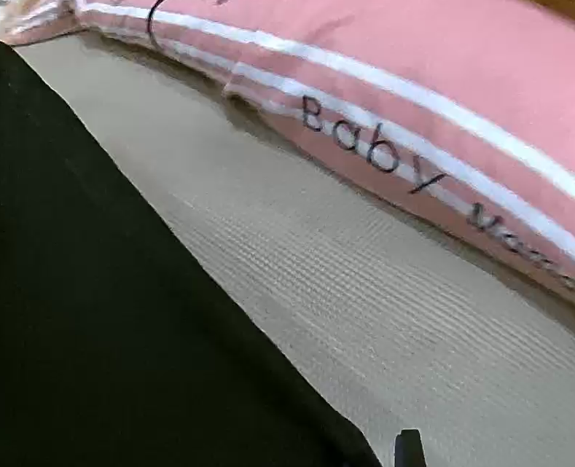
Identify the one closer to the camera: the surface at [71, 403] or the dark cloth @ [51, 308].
the surface at [71, 403]
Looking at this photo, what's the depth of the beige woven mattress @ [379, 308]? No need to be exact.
~21 centimetres
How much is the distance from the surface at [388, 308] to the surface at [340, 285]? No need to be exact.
~3 centimetres
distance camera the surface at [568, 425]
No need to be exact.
~16 centimetres
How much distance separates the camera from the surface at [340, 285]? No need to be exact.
~22 centimetres
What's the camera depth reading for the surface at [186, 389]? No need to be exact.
~18 centimetres
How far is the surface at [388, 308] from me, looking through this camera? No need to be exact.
~21 centimetres
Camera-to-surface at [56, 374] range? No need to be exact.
~20 centimetres
